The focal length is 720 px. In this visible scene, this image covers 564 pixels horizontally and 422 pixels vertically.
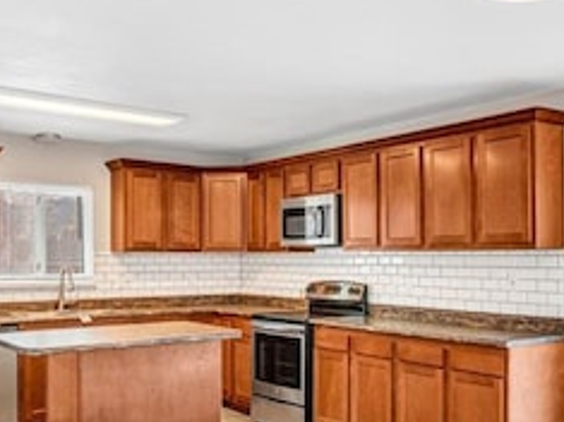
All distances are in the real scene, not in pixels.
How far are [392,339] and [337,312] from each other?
1.41 m

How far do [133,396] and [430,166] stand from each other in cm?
251

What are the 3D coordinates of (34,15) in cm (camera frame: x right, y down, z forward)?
(-108, -86, 343)

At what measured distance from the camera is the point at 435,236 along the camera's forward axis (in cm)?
501

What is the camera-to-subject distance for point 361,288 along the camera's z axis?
242 inches

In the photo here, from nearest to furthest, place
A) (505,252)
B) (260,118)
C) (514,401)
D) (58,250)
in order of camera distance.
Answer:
(514,401), (505,252), (260,118), (58,250)

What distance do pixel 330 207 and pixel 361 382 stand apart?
1.57 meters

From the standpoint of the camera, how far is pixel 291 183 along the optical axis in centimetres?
662

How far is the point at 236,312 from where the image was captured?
676 centimetres

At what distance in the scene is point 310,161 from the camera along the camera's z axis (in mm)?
6344

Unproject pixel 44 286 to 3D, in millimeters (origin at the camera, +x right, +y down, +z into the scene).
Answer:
(-2042, 679, 6594)

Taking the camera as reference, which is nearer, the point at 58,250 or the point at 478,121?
the point at 478,121

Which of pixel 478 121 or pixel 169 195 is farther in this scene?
pixel 169 195

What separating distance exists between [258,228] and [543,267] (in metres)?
3.18

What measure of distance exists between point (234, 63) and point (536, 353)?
2.47m

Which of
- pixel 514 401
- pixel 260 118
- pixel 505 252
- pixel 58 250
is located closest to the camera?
pixel 514 401

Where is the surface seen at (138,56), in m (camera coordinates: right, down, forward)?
(-0.75, -0.83, 4.08)

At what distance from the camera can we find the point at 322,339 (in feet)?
18.1

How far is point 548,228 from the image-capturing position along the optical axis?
4.37 m

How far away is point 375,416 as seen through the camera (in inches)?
196

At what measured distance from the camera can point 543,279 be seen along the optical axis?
4573mm

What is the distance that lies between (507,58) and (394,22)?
87 cm
